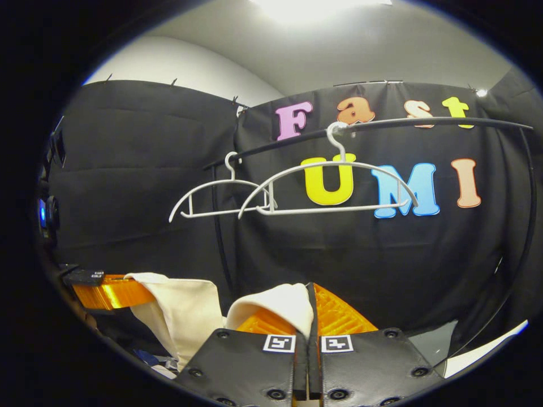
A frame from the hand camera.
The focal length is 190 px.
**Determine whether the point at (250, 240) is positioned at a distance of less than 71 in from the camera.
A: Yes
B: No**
A: Yes

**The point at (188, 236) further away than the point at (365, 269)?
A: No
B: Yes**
B: Yes

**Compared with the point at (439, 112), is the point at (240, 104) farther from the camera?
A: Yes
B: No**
A: Yes

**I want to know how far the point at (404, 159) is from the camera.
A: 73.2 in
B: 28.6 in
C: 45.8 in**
B: 28.6 in

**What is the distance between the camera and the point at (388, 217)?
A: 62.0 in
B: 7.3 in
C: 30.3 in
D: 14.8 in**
C: 30.3 in

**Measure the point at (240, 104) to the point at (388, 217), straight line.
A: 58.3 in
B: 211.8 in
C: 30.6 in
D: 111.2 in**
A: 58.3 in

